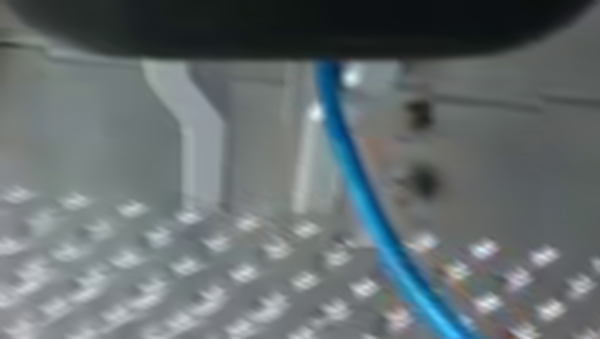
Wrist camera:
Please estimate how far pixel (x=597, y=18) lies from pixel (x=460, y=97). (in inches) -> The distance from pixel (x=597, y=18) to pixel (x=460, y=97) is 2.8 in.
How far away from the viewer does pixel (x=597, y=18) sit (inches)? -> Along the camera's viewing axis, pixel (x=597, y=18) is 16.7 in out.
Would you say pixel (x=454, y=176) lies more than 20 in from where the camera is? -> no
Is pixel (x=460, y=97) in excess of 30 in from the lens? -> no
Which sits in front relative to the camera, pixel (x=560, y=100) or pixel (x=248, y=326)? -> Of the two, pixel (x=560, y=100) and pixel (x=248, y=326), the one nearest the camera is pixel (x=248, y=326).
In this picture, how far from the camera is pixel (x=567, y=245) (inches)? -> Relative to the camera, pixel (x=567, y=245) sits at a depth of 14.5 in.
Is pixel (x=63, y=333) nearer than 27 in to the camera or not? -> yes
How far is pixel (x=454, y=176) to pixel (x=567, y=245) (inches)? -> The 3D distance between pixel (x=454, y=176) and pixel (x=567, y=245) comes to 1.7 in.
